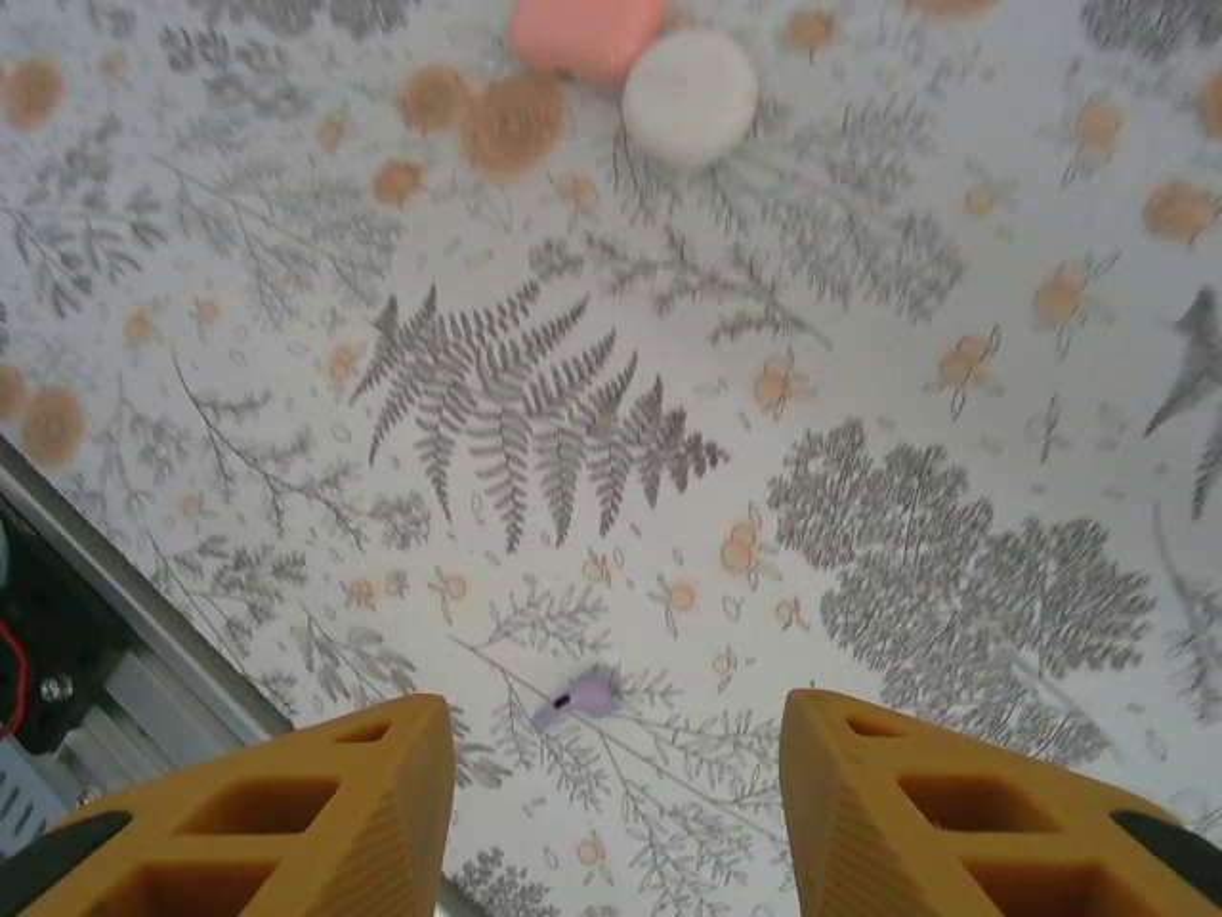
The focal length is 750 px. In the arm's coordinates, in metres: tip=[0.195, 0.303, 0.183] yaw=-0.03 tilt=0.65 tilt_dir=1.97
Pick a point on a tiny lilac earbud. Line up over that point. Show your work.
Tiny lilac earbud: at (581, 700)
Spot straight below the gripper: (772, 617)
Error right in the image ≈ -0.068 m
Error up in the image ≈ -0.030 m
Image right, in the arm's axes = (cos(yaw), sin(yaw)) = (cos(-0.03), sin(-0.03)) = (1.000, -0.030)
Image up, in the arm's axes = (-sin(yaw), cos(yaw)) = (0.030, 1.000)
Move = error right × image right + error up × image up = -0.068 × (1.000, -0.030) + (-0.030) × (0.030, 1.000) = (-0.069, -0.028) m
New position = tip + move = (0.195, 0.303) + (-0.069, -0.028) = (0.126, 0.275) m
Length of the move = √((-0.069)² + (-0.028)²) = 0.074 m
Lined up to begin with (within 0.02 m)? 0.074 ≥ 0.02, so no
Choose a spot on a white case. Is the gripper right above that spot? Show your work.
White case: at (690, 96)
Spot straight below the gripper: (772, 617)
Error right in the image ≈ -0.019 m
Error up in the image ≈ 0.182 m
Image right, in the arm's axes = (cos(yaw), sin(yaw)) = (cos(-0.03), sin(-0.03)) = (1.000, -0.030)
Image up, in the arm's axes = (-sin(yaw), cos(yaw)) = (0.030, 1.000)
Move = error right × image right + error up × image up = -0.019 × (1.000, -0.030) + 0.182 × (0.030, 1.000) = (-0.014, 0.183) m
New position = tip + move = (0.195, 0.303) + (-0.014, 0.183) = (0.181, 0.486) m
Length of the move = √((-0.014)² + 0.183²) = 0.184 m
Lined up (within 0.02 m)? 0.184 ≥ 0.02, so no
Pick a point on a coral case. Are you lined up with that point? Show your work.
Coral case: at (585, 33)
Spot straight below the gripper: (772, 617)
Error right in the image ≈ -0.058 m
Error up in the image ≈ 0.215 m
Image right, in the arm's axes = (cos(yaw), sin(yaw)) = (cos(-0.03), sin(-0.03)) = (1.000, -0.030)
Image up, in the arm's axes = (-sin(yaw), cos(yaw)) = (0.030, 1.000)
Move = error right × image right + error up × image up = -0.058 × (1.000, -0.030) + 0.215 × (0.030, 1.000) = (-0.052, 0.217) m
New position = tip + move = (0.195, 0.303) + (-0.052, 0.217) = (0.143, 0.520) m
Length of the move = √((-0.052)² + 0.217²) = 0.223 m
Lined up (within 0.02 m)? 0.223 ≥ 0.02, so no
